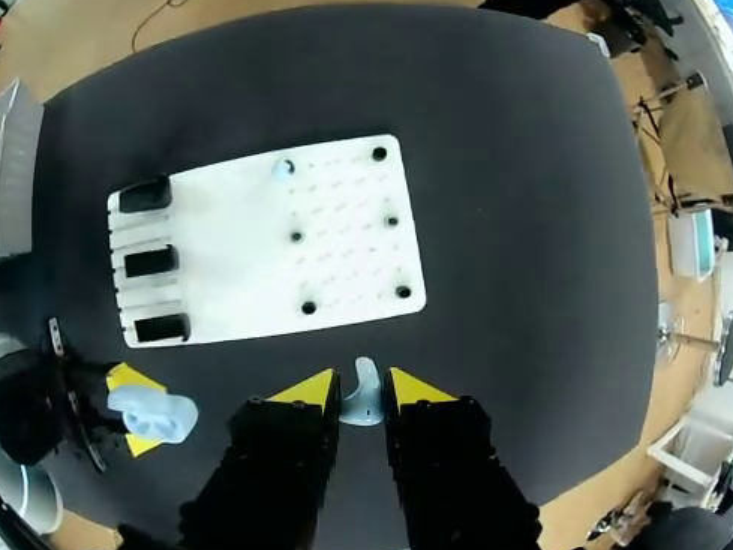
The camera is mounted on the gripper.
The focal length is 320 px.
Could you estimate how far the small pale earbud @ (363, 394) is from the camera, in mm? 97
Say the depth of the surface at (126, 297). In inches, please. 9.7
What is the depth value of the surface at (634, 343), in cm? 30.5
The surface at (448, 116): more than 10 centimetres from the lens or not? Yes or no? Yes.
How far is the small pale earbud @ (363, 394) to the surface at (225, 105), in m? 0.286
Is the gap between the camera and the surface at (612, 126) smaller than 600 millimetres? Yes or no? Yes.
